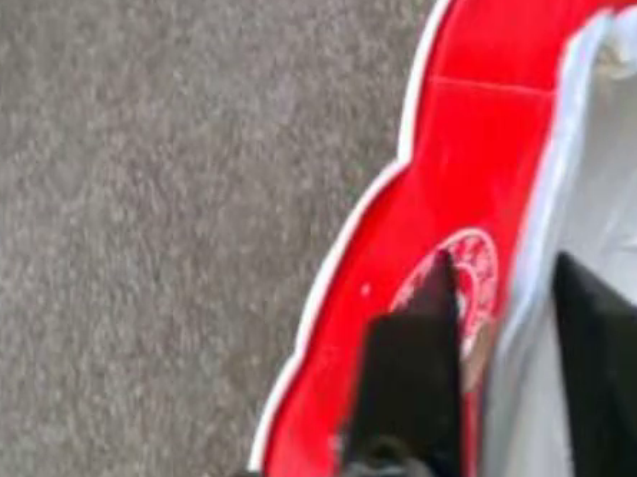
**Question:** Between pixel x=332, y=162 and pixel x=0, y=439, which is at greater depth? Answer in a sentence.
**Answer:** Seen from the camera, of pixel x=332, y=162 and pixel x=0, y=439 the further one is pixel x=0, y=439.

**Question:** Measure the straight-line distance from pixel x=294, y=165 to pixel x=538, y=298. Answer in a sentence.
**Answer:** The direct distance between pixel x=294, y=165 and pixel x=538, y=298 works out to 14.0 cm.

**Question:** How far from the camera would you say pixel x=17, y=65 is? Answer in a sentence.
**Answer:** The range from the camera to pixel x=17, y=65 is 37.4 cm.

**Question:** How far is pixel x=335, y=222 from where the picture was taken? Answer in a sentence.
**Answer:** The z-distance from the camera to pixel x=335, y=222 is 23.3 cm.

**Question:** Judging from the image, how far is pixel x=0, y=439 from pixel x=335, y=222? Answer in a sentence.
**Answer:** Pixel x=0, y=439 and pixel x=335, y=222 sit about 16.0 cm from each other.

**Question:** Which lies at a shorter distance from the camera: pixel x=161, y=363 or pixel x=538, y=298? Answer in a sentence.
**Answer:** Of the two, pixel x=161, y=363 and pixel x=538, y=298, the one nearest the camera is pixel x=538, y=298.

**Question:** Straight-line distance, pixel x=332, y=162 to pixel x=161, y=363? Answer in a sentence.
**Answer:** The distance of pixel x=332, y=162 from pixel x=161, y=363 is about 8.2 cm.

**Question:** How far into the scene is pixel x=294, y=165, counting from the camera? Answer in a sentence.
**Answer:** Measured from the camera, pixel x=294, y=165 is 25.3 cm away.

